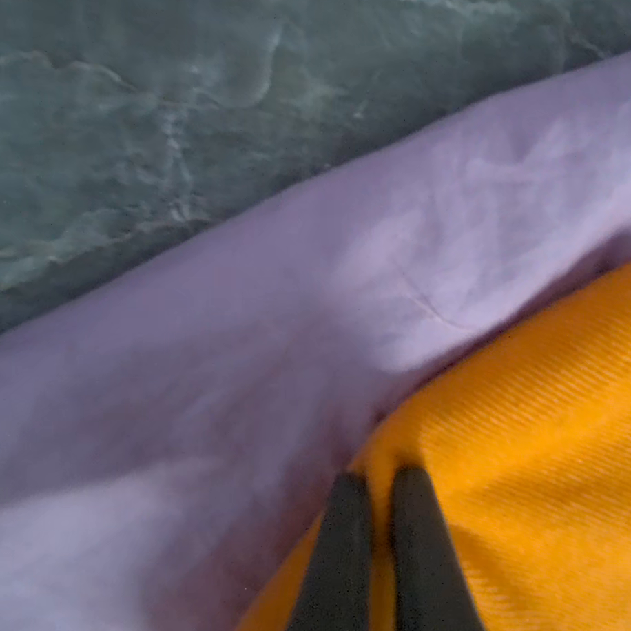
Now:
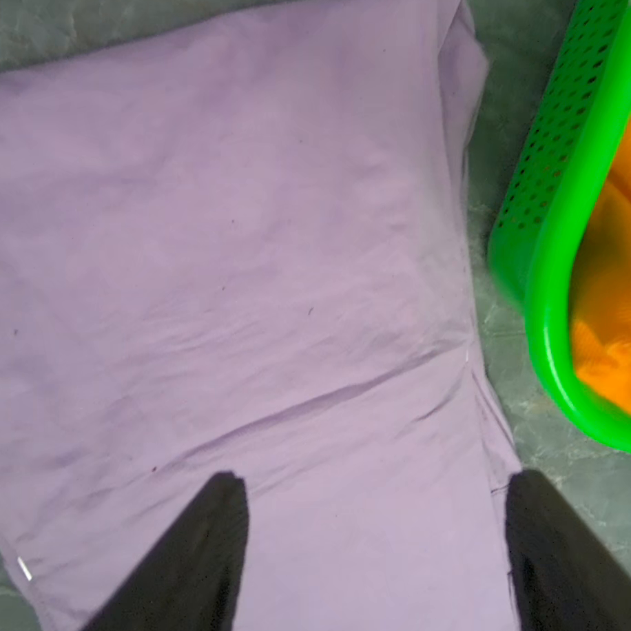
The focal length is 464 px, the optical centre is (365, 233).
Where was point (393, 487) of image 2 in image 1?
out of view
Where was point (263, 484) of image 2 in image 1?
out of view
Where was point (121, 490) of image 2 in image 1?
out of view
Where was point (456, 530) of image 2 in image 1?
out of view
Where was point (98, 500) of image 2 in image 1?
out of view
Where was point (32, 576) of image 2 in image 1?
out of view
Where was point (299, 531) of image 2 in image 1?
out of view
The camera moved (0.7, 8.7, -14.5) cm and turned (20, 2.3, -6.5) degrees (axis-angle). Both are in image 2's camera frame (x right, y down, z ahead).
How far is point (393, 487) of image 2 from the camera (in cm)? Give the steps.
Match in image 1: out of view, so can't triangulate
Depth ≈ 25.1 cm
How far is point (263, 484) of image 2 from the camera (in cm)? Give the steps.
Match in image 1: out of view, so can't triangulate
Depth ≈ 23.4 cm
